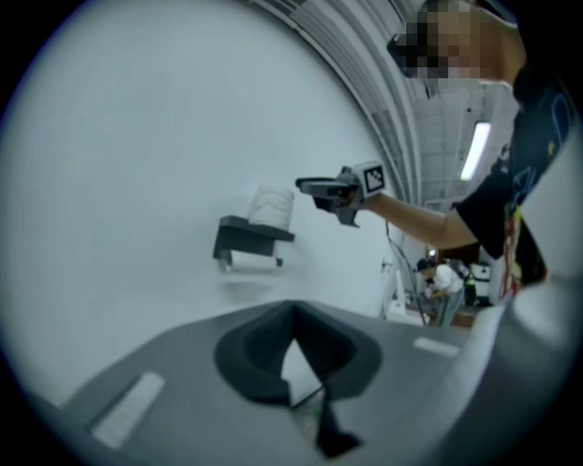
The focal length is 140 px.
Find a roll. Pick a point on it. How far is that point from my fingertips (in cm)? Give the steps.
Where the fingertips would meet: pixel (302, 295), depth ≈ 11.0 cm
Roll: pixel (272, 208), depth ≈ 29.9 cm
Forward = object depth - fingertip depth = 29.9 - 11.0 = 18.9 cm
Right of the fingertips ≈ -5.2 cm
Down from the fingertips ≈ -10.6 cm
Distance = √(forward² + right² + down²) = √(18.9² + (-5.2)² + (-10.6)²) = 22.3 cm
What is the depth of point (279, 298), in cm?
42.6
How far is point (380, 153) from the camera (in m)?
1.539
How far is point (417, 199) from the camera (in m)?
2.336
